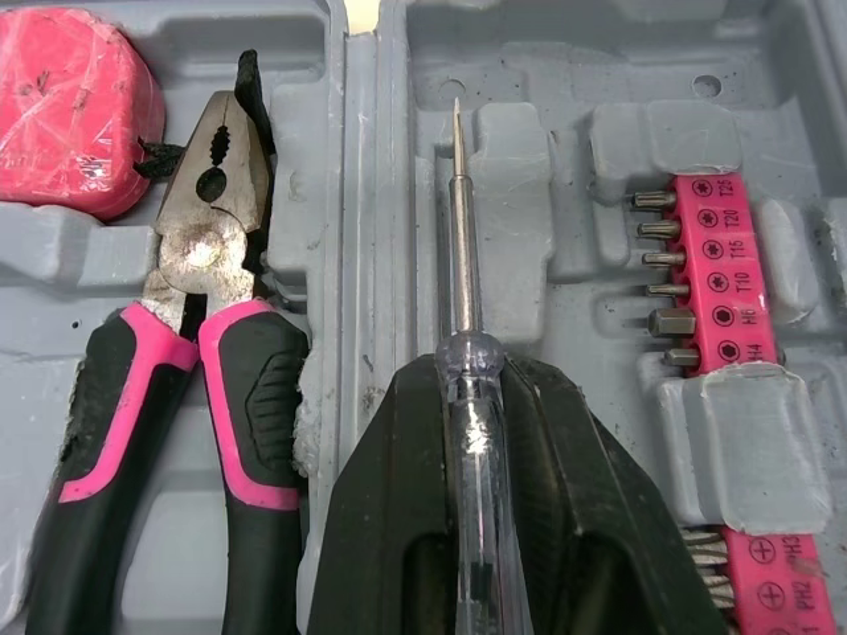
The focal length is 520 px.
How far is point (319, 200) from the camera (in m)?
0.121
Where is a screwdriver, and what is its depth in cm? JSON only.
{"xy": [469, 357], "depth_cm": 9.2}
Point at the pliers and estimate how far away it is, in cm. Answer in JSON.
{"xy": [142, 353], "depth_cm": 10.8}
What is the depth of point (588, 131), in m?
0.125
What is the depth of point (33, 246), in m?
0.120
